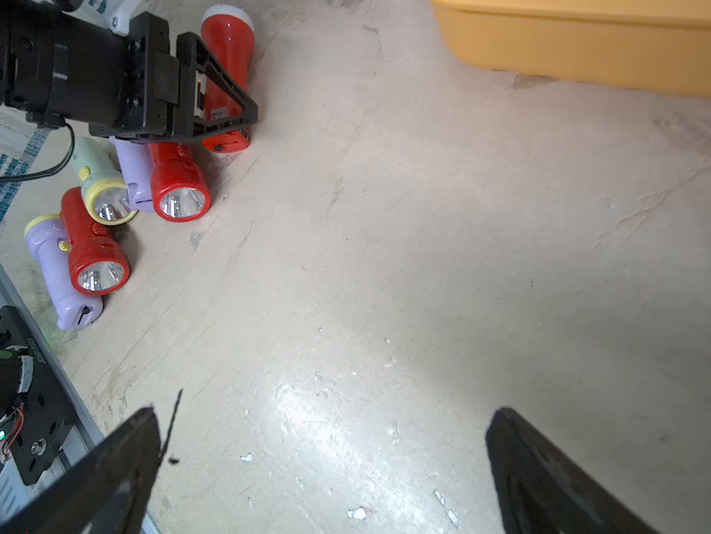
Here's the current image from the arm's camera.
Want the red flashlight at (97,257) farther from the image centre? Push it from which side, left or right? right
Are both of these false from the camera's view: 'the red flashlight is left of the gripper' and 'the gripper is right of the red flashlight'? no
